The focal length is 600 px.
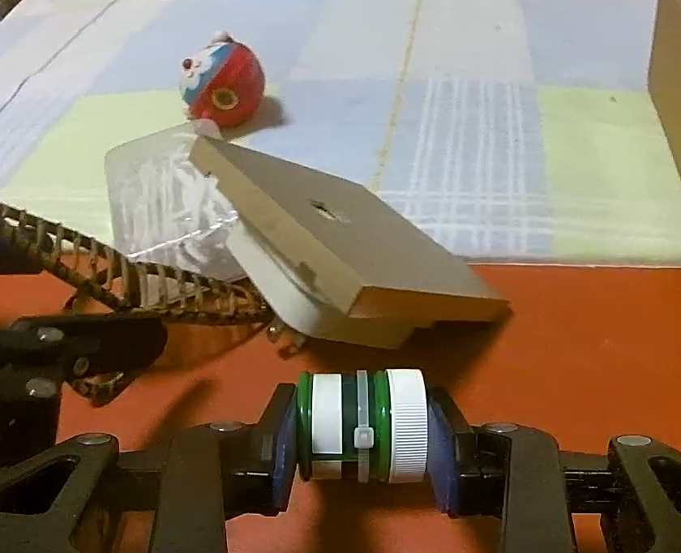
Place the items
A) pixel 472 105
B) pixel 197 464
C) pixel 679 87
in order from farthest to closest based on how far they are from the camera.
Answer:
pixel 472 105, pixel 679 87, pixel 197 464

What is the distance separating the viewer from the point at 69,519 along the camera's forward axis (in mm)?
66

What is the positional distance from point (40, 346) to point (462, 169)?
0.199 metres

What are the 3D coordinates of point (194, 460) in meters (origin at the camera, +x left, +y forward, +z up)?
(0.022, 0.085, -0.027)

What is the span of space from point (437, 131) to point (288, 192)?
0.135 m

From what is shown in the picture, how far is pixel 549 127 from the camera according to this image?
0.943ft

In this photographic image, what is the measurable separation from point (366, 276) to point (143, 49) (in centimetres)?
34.7

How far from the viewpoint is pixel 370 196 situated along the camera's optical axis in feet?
0.792

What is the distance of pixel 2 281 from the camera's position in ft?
0.862

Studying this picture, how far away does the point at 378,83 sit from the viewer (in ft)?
1.101

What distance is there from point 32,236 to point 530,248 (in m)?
0.182

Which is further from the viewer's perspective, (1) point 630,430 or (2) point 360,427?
(1) point 630,430

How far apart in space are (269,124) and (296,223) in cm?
17.1

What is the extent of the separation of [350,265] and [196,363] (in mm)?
92

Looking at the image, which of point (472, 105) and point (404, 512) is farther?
point (472, 105)

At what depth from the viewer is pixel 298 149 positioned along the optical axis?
0.982ft

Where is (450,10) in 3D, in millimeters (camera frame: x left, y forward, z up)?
(-77, 396, 187)

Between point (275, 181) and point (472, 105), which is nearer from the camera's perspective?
point (275, 181)

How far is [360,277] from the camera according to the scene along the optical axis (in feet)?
0.494

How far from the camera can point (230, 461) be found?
94 millimetres

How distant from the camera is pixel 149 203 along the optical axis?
24.4 centimetres

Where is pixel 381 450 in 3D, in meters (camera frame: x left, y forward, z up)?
(-0.009, 0.125, -0.037)

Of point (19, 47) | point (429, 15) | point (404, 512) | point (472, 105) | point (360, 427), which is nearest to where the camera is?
point (360, 427)
